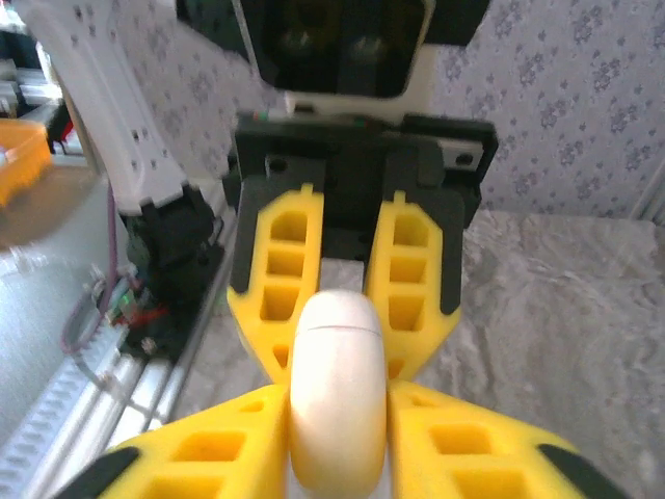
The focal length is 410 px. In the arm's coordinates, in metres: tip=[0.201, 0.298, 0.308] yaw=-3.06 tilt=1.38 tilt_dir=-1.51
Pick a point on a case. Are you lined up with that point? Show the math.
Case: pixel (335, 395)
Spot straight below the gripper: (338, 403)
Gap right in the image ≈ -0.002 m
Gap up in the image ≈ -0.006 m
Image right, in the arm's axes = (cos(yaw), sin(yaw)) = (cos(-3.06), sin(-3.06)) = (-0.997, -0.082)
Image up, in the arm's axes = (-sin(yaw), cos(yaw)) = (0.082, -0.997)
Move = gap right × image right + gap up × image up = -0.002 × (-0.997, -0.082) + (-0.006) × (0.082, -0.997) = (0.002, 0.006) m
New position = tip + move = (0.201, 0.298) + (0.002, 0.006) = (0.203, 0.304) m
Length of the move = √(0.002² + 0.006²) = 0.006 m
Lined up (within 0.02 m)? 0.006 < 0.02, so yes
